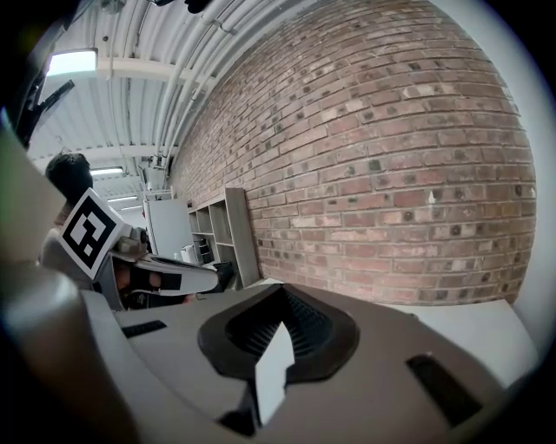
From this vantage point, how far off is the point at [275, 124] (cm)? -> 56.1 centimetres
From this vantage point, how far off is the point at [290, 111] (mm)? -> 497 millimetres
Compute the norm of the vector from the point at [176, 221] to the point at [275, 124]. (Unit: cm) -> 149.2 centimetres
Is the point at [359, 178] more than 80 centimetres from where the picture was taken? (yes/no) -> no
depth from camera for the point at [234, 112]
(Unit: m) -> 0.747 metres
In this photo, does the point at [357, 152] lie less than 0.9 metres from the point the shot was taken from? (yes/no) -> yes
